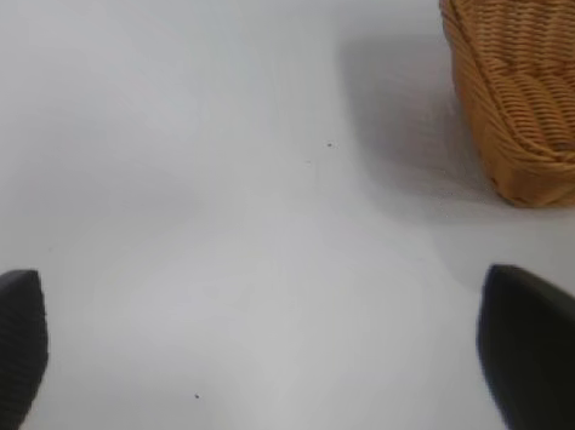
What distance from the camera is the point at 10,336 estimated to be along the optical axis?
0.354ft

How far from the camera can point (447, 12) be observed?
45.7 centimetres

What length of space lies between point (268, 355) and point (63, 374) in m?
0.12

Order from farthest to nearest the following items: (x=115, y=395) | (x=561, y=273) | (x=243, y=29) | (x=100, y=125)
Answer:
(x=243, y=29) → (x=100, y=125) → (x=561, y=273) → (x=115, y=395)

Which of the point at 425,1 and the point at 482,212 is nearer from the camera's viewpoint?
the point at 482,212

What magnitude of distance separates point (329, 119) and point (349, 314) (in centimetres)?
17.5

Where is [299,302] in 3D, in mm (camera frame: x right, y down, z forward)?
(7, 55, 398)

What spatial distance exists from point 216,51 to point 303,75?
0.268 ft

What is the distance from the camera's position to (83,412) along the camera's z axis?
13.75 inches

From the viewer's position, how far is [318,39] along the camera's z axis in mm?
563

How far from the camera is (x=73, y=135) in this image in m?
0.47

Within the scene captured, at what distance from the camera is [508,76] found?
52.2cm

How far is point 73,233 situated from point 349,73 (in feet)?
0.88

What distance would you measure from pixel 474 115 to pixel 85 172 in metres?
0.28

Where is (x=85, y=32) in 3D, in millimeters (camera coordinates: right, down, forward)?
(-181, -165, 551)

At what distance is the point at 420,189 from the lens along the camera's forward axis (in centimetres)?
46.1

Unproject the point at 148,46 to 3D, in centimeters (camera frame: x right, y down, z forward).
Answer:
(-12.3, -14.9, 54.4)

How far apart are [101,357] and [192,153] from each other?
0.556 feet

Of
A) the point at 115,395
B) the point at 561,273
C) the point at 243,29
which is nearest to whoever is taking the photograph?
the point at 115,395

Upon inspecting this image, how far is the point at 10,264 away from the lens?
40.3 centimetres

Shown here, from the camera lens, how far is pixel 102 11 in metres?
0.57

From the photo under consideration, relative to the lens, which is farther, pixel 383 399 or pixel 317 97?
pixel 317 97
